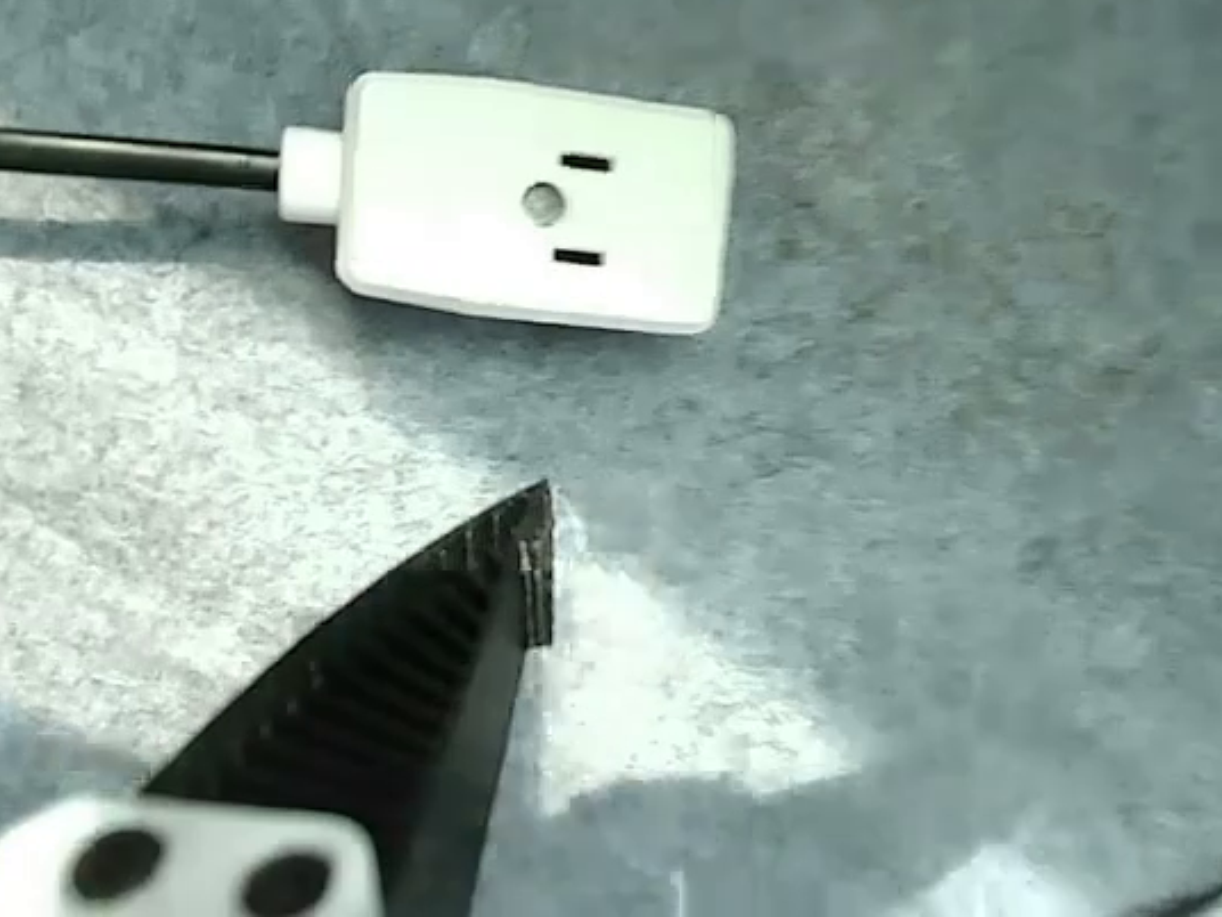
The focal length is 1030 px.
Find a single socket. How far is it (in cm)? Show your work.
Position in the image: (534, 233)
Edge pixels: (280, 175), (727, 223)
Size in the image = √((727 − 280)² + (223 − 175)²) = 450 px
Actual size ≈ 5.6 cm
Depth = focal length × actual size ÷ size in the image = 1030 × 5.6 ÷ 450 = 12.8 cm
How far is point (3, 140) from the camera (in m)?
0.120
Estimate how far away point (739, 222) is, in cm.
15.3
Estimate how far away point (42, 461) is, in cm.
14.7
